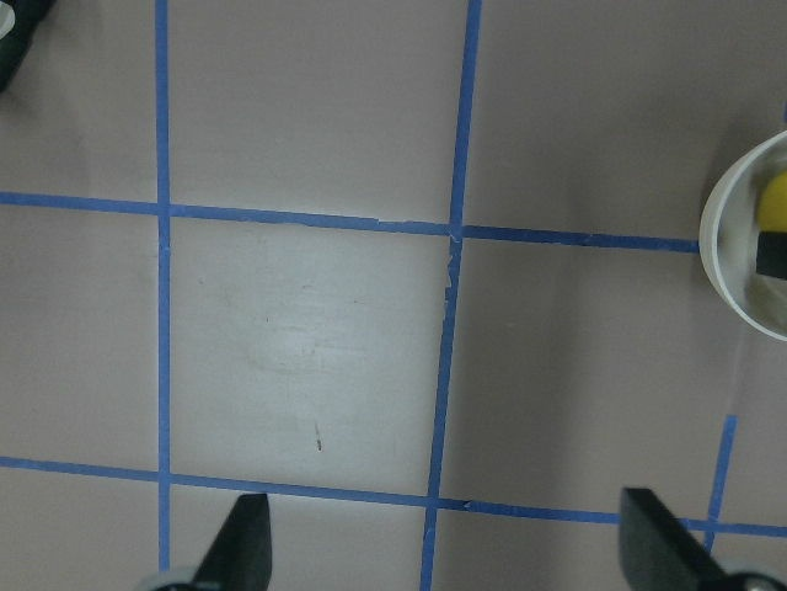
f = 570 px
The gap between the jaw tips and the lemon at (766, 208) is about 39.6 cm.
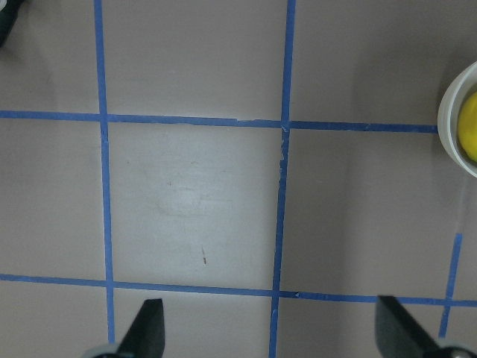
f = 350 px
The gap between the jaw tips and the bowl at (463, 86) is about 38.0 cm.
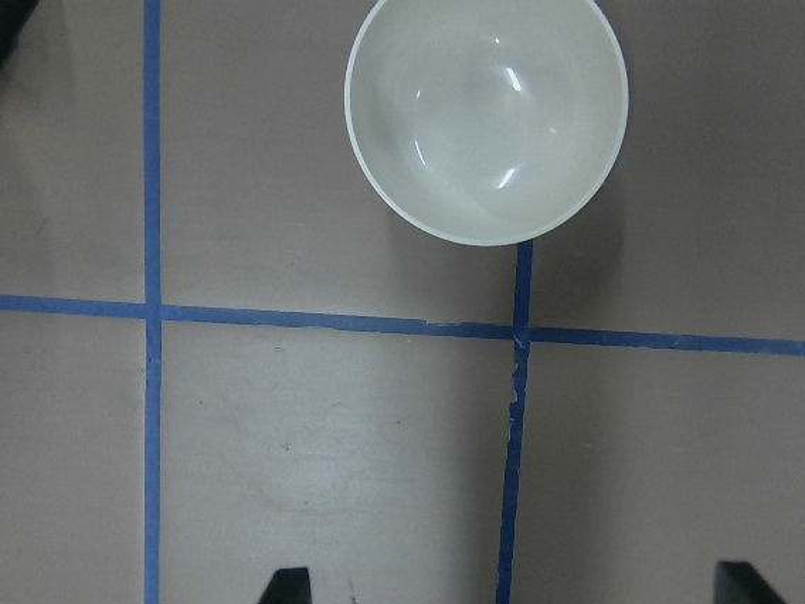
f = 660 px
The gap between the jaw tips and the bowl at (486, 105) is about 32.7 cm.
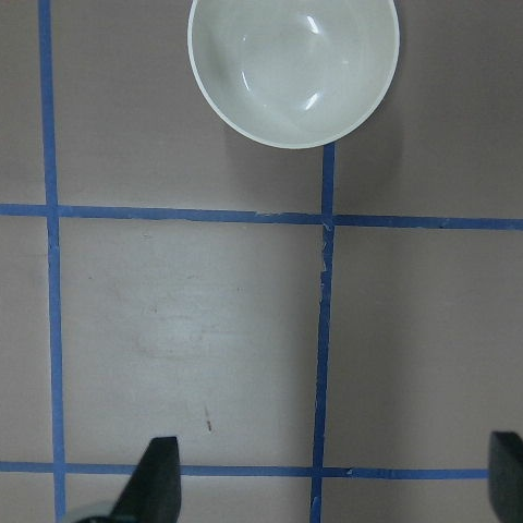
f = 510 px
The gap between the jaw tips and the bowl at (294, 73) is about 34.4 cm.
